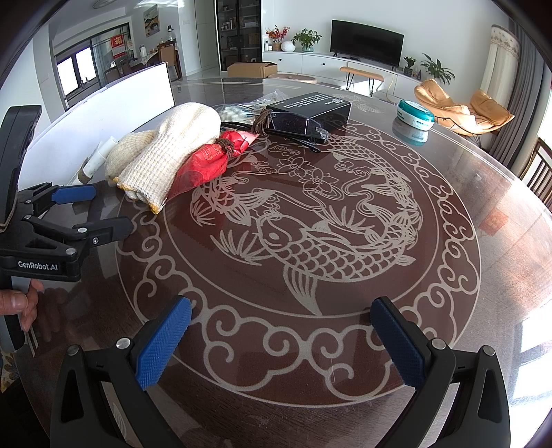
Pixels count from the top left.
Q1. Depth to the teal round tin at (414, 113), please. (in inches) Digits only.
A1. 10.3

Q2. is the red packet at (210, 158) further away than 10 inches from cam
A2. No.

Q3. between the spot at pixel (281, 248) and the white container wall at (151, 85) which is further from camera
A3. white container wall at (151, 85)

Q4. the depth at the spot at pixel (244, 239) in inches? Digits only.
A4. 5.6

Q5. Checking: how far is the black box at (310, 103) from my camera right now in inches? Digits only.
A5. 8.3

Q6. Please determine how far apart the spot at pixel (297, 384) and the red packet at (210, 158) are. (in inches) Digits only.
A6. 6.5

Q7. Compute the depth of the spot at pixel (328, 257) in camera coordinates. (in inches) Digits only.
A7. 5.3

